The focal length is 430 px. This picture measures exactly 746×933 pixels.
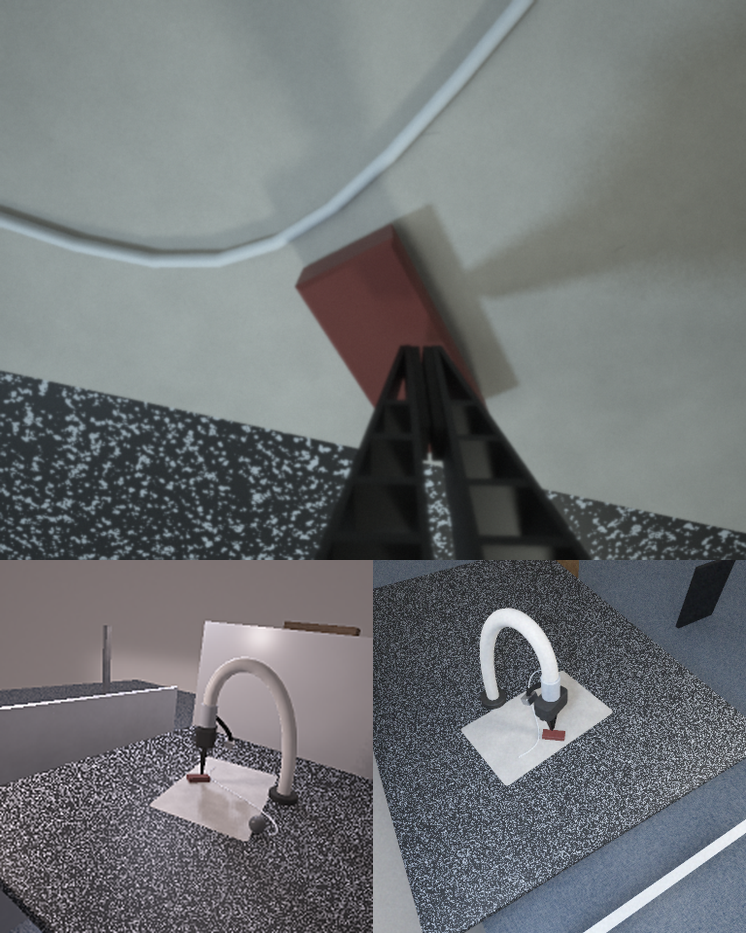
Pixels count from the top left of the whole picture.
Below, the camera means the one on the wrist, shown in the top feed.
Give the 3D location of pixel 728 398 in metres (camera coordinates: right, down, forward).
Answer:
(0.128, 0.043, 0.154)

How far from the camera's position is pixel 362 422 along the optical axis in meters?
0.16

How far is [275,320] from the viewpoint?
0.474ft

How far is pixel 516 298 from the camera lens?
140 mm

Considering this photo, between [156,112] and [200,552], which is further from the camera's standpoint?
[200,552]

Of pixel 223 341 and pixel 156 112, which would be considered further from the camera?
pixel 223 341

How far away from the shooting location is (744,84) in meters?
0.12

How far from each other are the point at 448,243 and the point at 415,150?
0.099ft

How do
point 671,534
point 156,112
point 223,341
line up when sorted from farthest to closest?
point 671,534, point 223,341, point 156,112

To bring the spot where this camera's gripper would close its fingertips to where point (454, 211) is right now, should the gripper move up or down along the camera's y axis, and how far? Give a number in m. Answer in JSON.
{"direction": "up", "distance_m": 0.042}

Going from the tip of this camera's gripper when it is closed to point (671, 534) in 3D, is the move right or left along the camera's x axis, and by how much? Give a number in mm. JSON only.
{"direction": "right", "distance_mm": 114}

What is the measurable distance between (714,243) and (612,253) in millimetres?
31

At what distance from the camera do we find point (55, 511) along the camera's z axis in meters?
0.18

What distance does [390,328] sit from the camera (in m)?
0.12

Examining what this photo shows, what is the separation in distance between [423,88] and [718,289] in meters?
0.11

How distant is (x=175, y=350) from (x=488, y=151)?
122 millimetres

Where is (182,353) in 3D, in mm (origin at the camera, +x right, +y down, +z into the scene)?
(-66, 25, 150)

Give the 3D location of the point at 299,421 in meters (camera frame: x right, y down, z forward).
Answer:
(-0.028, 0.052, 0.160)

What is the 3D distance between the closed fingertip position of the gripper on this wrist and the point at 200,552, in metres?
0.15

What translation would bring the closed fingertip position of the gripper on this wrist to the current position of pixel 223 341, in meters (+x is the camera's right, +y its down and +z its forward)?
(-0.064, 0.000, 0.032)

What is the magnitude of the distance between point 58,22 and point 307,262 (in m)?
0.09

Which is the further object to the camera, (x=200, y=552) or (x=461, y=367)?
(x=200, y=552)

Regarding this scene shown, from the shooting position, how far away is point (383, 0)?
0.11m

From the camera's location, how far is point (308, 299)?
4.79 inches

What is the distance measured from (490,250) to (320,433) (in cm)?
9.2

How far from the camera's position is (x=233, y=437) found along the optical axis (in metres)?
0.17

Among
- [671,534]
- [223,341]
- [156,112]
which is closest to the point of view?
[156,112]
